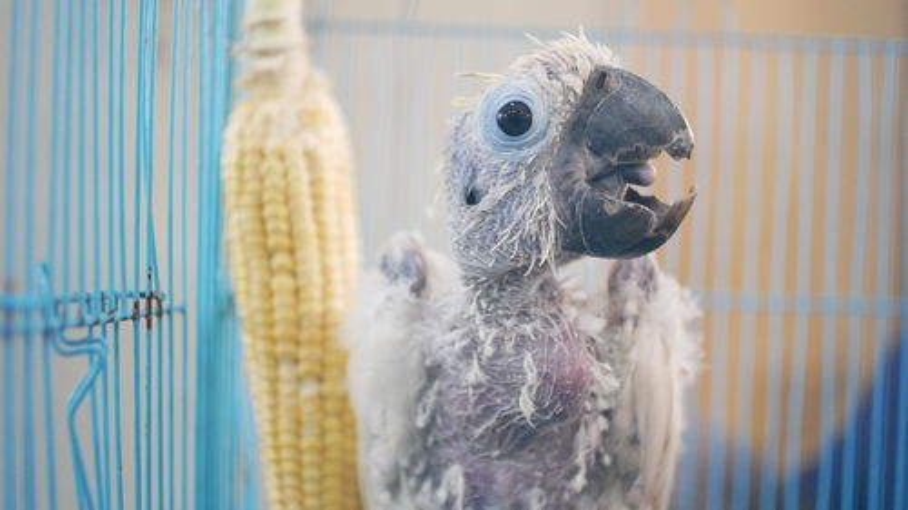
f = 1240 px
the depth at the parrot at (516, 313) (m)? That's 0.347 meters.
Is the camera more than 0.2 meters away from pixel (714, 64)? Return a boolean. True
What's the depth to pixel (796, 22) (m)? Approximately 0.434 meters.
